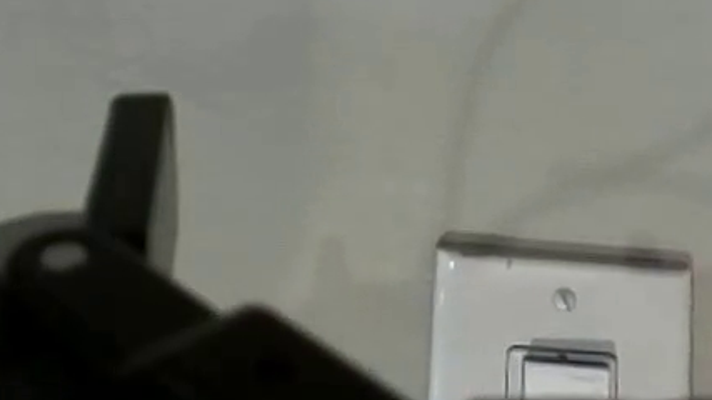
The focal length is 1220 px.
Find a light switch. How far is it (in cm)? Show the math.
Location: (486, 319)
Edge pixels: (430, 323), (692, 327)
Size in pixels = sqrt((692 - 430)**2 + (327 - 323)**2) = 262 px
True size ~ 8.1 cm
Distance from the camera = focal length * true size / size in pixels = 1220 * 8.1 / 262 = 37.7 cm
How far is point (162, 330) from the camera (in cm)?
10.2
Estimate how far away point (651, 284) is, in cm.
38.2
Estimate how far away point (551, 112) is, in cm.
39.9
